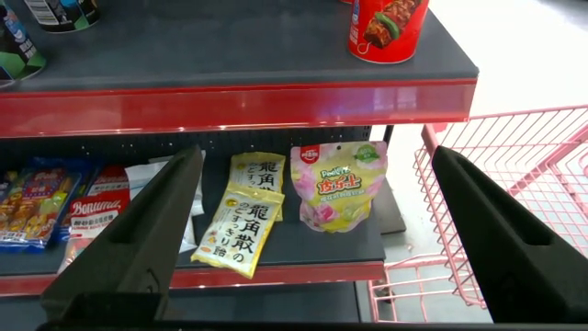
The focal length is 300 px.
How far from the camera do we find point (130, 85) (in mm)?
265

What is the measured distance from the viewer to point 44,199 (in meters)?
0.655

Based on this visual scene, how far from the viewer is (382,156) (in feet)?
1.807

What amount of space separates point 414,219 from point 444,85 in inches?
42.88

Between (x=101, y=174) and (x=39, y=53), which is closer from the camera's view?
(x=39, y=53)

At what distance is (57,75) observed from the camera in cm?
27.7

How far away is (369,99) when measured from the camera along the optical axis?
28.0 centimetres

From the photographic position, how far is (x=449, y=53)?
0.300 metres

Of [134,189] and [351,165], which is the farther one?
[134,189]

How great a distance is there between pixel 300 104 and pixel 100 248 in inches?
8.78

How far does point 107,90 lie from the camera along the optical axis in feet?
0.863

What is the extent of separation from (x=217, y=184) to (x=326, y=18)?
0.494 metres

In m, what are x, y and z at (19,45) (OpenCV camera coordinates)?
(-0.249, -0.109, 0.267)

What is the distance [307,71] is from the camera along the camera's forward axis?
0.273 meters

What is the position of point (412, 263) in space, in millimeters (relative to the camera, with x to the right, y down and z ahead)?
(404, 335, 1024)

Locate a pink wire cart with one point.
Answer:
(514, 184)

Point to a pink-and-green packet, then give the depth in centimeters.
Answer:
(340, 184), 56.8 centimeters

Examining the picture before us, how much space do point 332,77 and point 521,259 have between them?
0.729 feet

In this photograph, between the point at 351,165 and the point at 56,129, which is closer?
the point at 56,129
